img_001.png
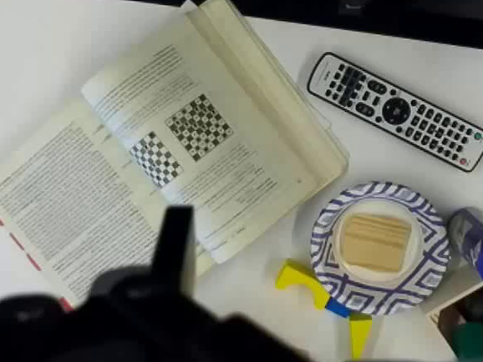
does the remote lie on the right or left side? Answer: Right
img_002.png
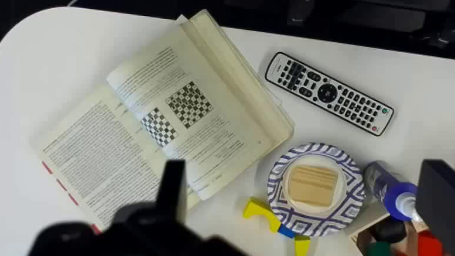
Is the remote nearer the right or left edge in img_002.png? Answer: Right
